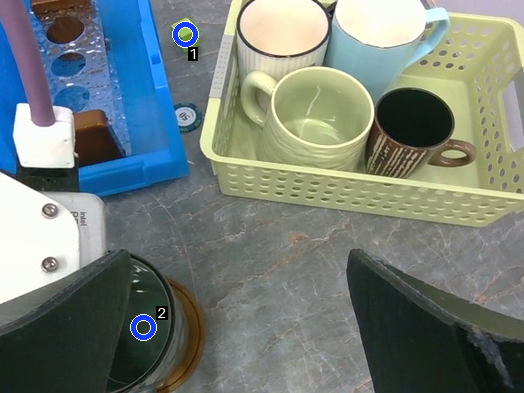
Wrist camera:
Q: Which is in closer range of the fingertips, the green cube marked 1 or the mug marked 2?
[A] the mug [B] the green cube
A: [A]
